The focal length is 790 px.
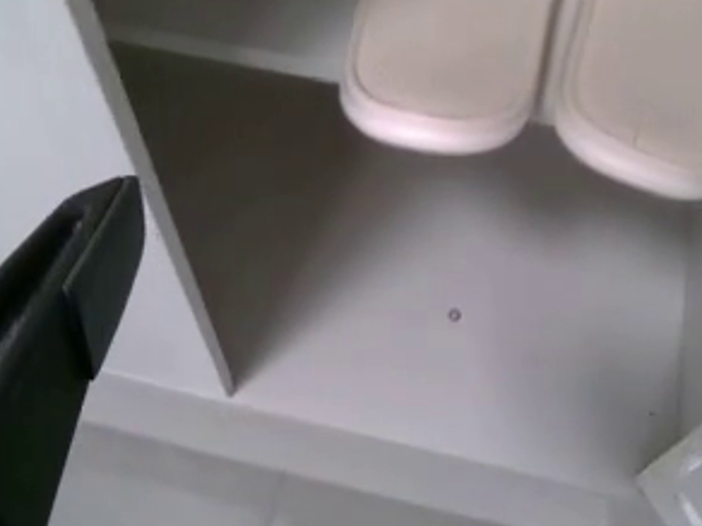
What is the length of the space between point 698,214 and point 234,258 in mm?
302

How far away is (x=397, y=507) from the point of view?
59.9 centimetres

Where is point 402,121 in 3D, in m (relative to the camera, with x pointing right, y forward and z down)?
(0.018, 0.280, -0.051)

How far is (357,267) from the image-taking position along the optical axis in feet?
1.681

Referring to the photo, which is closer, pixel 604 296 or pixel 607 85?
pixel 607 85

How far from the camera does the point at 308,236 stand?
1.717 ft

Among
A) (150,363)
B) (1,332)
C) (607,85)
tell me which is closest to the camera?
(1,332)

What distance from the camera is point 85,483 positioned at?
0.609 m

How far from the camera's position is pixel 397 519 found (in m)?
0.595

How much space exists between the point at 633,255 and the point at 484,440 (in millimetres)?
158

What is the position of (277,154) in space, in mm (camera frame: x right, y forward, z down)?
(-51, 551, -76)

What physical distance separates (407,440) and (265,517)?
18.3 cm

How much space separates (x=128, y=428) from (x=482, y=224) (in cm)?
31.6

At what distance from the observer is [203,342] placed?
41.0 centimetres

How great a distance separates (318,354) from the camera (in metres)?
0.490

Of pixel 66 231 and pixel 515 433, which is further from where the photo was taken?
pixel 515 433

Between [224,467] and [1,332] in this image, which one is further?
[224,467]

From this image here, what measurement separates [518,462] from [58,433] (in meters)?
0.396

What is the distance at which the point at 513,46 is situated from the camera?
0.295 metres

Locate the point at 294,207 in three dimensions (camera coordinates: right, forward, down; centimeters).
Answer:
(-3.8, 53.2, -3.8)

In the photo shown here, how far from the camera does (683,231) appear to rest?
50.8 cm

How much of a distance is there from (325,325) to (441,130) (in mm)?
241

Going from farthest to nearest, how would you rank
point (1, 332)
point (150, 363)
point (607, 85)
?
point (150, 363) → point (607, 85) → point (1, 332)
